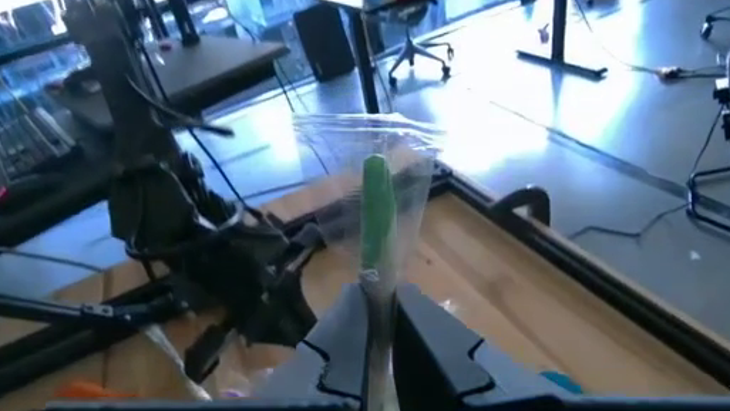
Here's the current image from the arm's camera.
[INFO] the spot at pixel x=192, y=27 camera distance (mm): 1293
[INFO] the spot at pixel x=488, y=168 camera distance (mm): 2286
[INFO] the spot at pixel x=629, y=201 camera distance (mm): 1904
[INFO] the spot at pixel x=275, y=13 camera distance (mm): 3436
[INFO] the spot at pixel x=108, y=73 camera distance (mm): 445
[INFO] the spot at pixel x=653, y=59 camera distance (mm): 2877
